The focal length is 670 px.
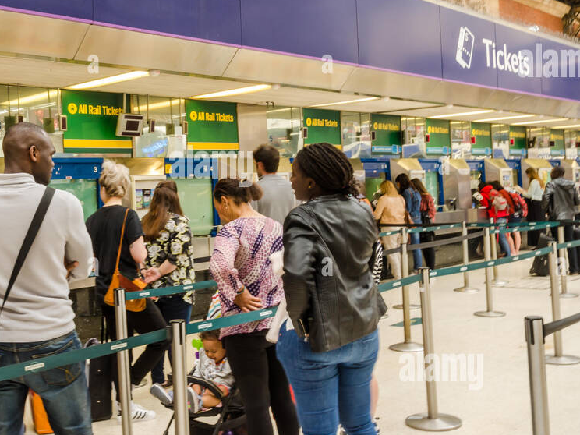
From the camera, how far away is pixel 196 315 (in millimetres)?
7927

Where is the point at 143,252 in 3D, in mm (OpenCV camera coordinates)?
(-915, 221, 4078)

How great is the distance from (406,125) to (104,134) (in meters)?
7.00

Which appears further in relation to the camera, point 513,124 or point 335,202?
point 513,124

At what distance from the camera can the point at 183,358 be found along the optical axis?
8.90 feet

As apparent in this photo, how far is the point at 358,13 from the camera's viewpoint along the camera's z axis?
846cm

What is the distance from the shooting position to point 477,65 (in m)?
11.3

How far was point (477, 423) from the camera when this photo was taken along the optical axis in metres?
4.10

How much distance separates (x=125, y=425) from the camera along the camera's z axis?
3.60m

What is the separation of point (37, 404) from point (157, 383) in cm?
92

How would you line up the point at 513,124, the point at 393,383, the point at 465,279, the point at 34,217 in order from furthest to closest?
the point at 513,124, the point at 465,279, the point at 393,383, the point at 34,217

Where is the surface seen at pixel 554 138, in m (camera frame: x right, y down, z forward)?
(7.02, -2.13, 18.82)

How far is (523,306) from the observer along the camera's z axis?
7.83 meters

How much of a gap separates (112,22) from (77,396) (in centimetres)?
395

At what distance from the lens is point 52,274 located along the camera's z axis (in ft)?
7.11

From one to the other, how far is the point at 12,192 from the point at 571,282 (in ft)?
29.2

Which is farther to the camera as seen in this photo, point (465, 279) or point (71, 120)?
point (465, 279)

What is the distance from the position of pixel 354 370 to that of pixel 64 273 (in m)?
1.12

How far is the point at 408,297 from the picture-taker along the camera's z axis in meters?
6.21

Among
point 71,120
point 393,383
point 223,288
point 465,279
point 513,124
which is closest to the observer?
point 223,288

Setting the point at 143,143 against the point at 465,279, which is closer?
the point at 143,143

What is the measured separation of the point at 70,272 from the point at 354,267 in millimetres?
1030

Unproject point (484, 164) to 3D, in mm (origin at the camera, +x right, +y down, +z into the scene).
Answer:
(4326, -1210, 15617)
